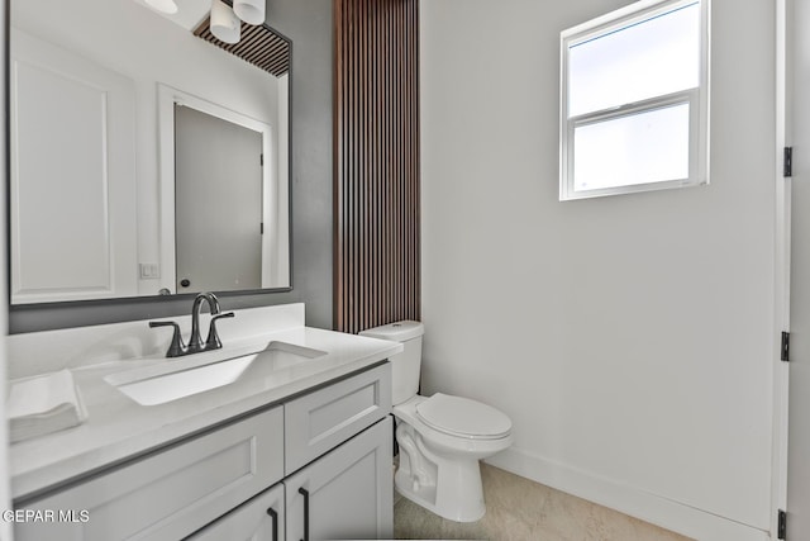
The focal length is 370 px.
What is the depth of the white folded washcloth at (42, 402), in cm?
76.4
